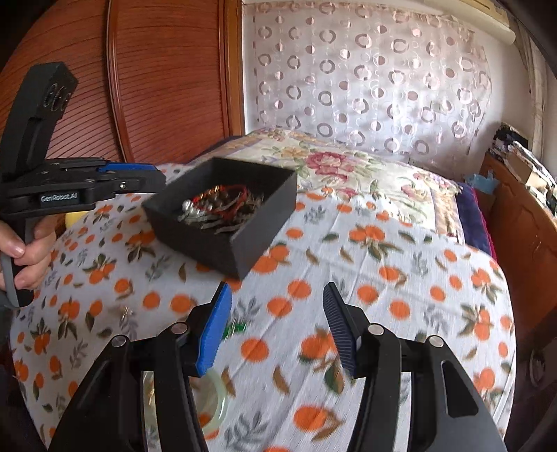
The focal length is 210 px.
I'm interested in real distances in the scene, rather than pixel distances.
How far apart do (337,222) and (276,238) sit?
0.257ft

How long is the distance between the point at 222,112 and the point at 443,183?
1.396 m

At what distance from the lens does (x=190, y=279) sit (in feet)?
0.637

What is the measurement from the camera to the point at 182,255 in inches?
8.56

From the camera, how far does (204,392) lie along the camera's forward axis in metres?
0.116

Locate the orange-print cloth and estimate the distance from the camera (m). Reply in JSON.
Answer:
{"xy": [383, 278], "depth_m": 0.189}

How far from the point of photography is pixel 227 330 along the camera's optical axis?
0.157 metres

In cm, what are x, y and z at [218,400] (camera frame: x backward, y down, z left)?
(-11.3, 11.6, 4.2)

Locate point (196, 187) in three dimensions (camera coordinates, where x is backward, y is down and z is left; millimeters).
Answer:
(-262, -61, 106)

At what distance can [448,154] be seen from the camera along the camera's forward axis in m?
1.369

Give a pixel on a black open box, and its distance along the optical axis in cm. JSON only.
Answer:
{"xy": [209, 243], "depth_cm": 17.0}

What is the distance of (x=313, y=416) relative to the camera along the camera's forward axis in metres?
0.104

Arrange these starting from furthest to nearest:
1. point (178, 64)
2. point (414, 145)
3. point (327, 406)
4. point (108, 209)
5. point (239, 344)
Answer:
1. point (414, 145)
2. point (178, 64)
3. point (108, 209)
4. point (239, 344)
5. point (327, 406)

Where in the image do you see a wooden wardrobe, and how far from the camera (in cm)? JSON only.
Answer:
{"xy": [167, 86], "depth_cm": 74.3}

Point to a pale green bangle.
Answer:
[216, 403]

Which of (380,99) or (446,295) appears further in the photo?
(380,99)

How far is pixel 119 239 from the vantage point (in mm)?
238

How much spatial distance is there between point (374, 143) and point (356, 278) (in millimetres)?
1943

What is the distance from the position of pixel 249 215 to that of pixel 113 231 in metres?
0.213

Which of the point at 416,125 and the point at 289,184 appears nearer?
the point at 289,184

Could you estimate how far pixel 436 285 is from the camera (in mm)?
176
